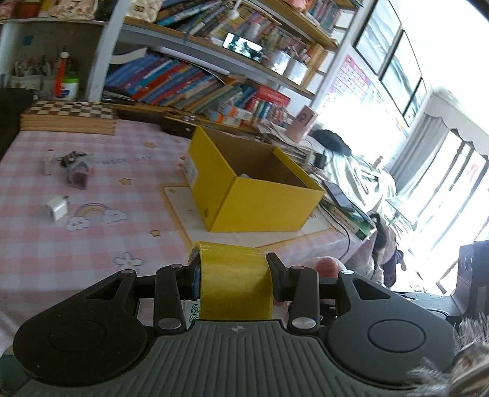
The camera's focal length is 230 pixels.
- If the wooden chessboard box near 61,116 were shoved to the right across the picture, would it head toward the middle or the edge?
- The middle.
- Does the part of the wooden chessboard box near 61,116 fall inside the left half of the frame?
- Yes.
